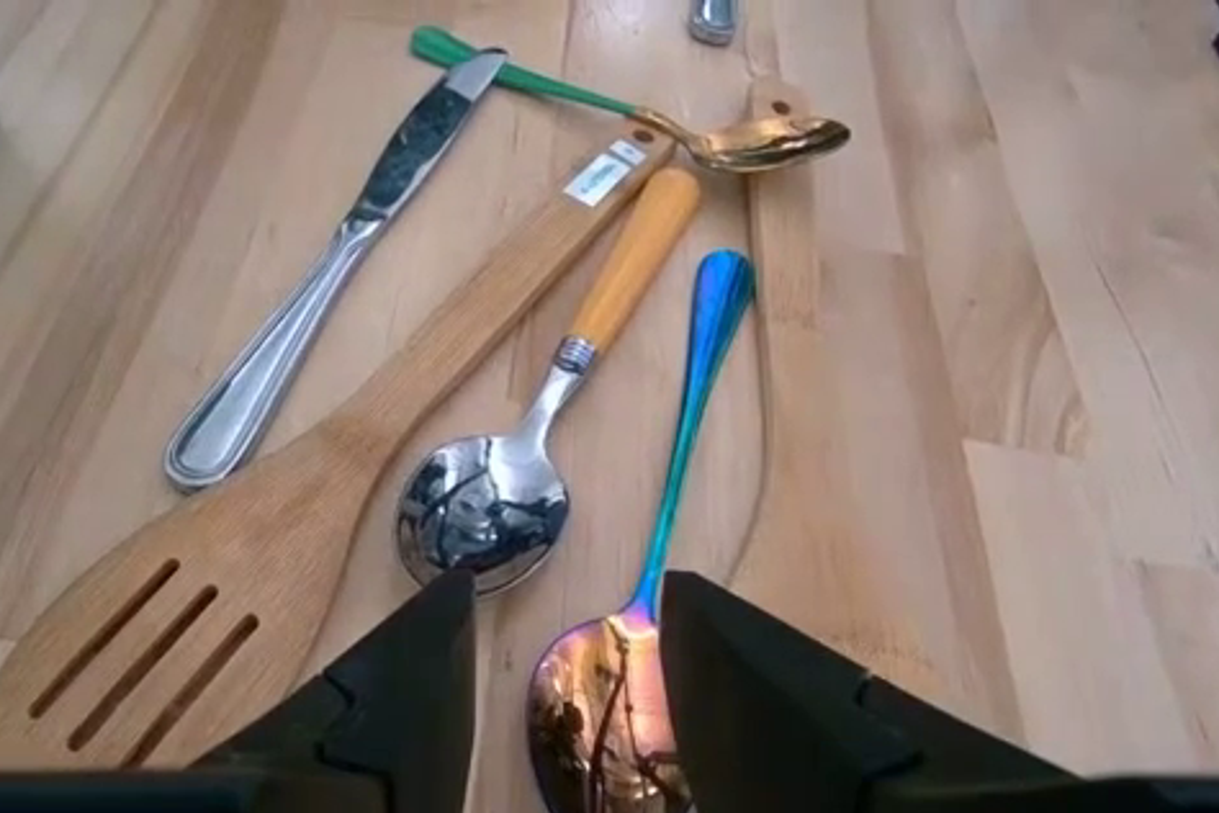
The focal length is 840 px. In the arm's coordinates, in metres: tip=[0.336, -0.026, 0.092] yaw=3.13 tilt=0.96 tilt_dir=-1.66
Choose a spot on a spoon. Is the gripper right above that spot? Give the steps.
Spoon: pixel (608, 770)
Spot straight below the gripper: (494, 795)
Error right in the picture ≈ 0.022 m
Error up in the picture ≈ 0.001 m
Picture right, in the arm's axes = (cos(yaw), sin(yaw)) = (cos(3.13), sin(3.13)) = (-1.000, 0.012)
Picture up, in the arm's axes = (-sin(yaw), cos(yaw)) = (-0.012, -1.000)
Move = error right × picture right + error up × picture up = 0.022 × (-1.000, 0.012) + 0.001 × (-0.012, -1.000) = (-0.022, -0.001) m
New position = tip + move = (0.336, -0.026) + (-0.022, -0.001) = (0.314, -0.027) m
Distance to move = √((-0.022)² + (-0.001)²) = 0.022 m
Lined up (within 0.02 m)? 0.022 ≥ 0.02, so no
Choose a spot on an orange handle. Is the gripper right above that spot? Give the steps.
Orange handle: pixel (664, 207)
Spot straight below the gripper: (494, 795)
Error right in the picture ≈ 0.056 m
Error up in the picture ≈ 0.190 m
Picture right, in the arm's axes = (cos(yaw), sin(yaw)) = (cos(3.13), sin(3.13)) = (-1.000, 0.012)
Picture up, in the arm's axes = (-sin(yaw), cos(yaw)) = (-0.012, -1.000)
Move = error right × picture right + error up × picture up = 0.056 × (-1.000, 0.012) + 0.190 × (-0.012, -1.000) = (-0.058, -0.189) m
New position = tip + move = (0.336, -0.026) + (-0.058, -0.189) = (0.278, -0.215) m
Distance to move = √((-0.058)² + (-0.189)²) = 0.198 m
Lined up (within 0.02 m)? 0.198 ≥ 0.02, so no
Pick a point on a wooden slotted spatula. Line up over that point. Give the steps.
Wooden slotted spatula: pixel (163, 652)
Spot straight below the gripper: (494, 795)
Error right in the picture ≈ -0.076 m
Error up in the picture ≈ 0.026 m
Picture right, in the arm's axes = (cos(yaw), sin(yaw)) = (cos(3.13), sin(3.13)) = (-1.000, 0.012)
Picture up, in the arm's axes = (-sin(yaw), cos(yaw)) = (-0.012, -1.000)
Move = error right × picture right + error up × picture up = -0.076 × (-1.000, 0.012) + 0.026 × (-0.012, -1.000) = (0.076, -0.027) m
New position = tip + move = (0.336, -0.026) + (0.076, -0.027) = (0.412, -0.053) m
Distance to move = √(0.076² + (-0.027)²) = 0.081 m
Lined up to begin with (within 0.02 m)? 0.081 ≥ 0.02, so no
